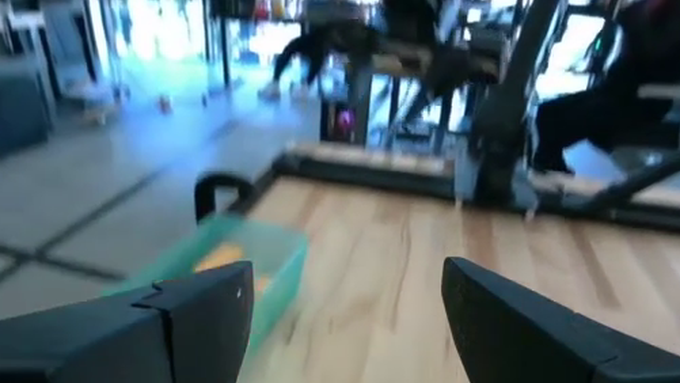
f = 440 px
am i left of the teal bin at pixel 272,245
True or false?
False.
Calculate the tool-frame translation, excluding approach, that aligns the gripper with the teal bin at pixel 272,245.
5.3 centimeters left and 16.2 centimeters down.
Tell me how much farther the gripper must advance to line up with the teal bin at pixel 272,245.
Approximately 36.0 centimeters.
